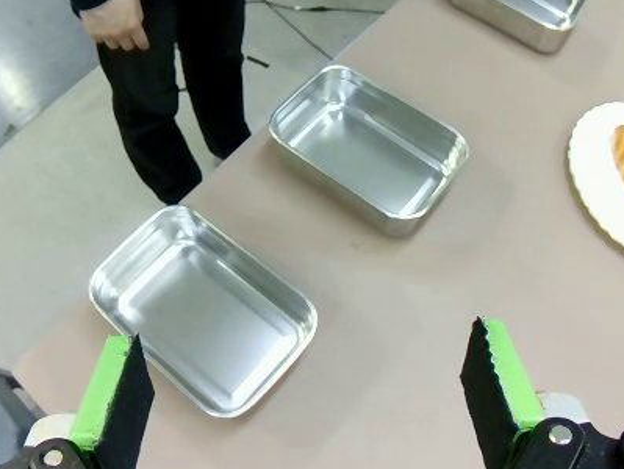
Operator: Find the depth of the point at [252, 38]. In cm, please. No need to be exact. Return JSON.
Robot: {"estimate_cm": 191}
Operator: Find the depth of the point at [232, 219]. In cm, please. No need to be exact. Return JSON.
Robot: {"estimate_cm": 57}
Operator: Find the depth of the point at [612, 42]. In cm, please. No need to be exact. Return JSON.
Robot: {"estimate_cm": 72}
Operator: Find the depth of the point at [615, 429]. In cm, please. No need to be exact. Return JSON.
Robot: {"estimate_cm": 48}
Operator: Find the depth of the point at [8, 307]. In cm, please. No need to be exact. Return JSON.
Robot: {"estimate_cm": 145}
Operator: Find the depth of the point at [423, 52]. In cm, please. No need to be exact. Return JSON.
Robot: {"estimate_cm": 69}
